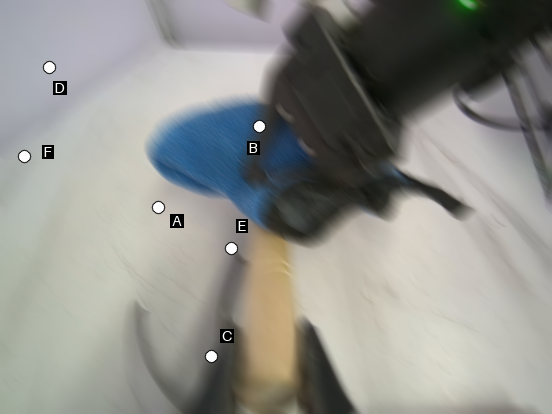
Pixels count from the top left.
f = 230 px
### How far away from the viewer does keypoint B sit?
144 mm

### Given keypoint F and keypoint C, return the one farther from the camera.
keypoint F

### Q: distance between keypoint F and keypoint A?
283 mm

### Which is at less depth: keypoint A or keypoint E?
keypoint E

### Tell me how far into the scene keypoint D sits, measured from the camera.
415 mm

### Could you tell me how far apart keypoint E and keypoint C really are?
85 mm

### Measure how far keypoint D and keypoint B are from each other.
521 mm

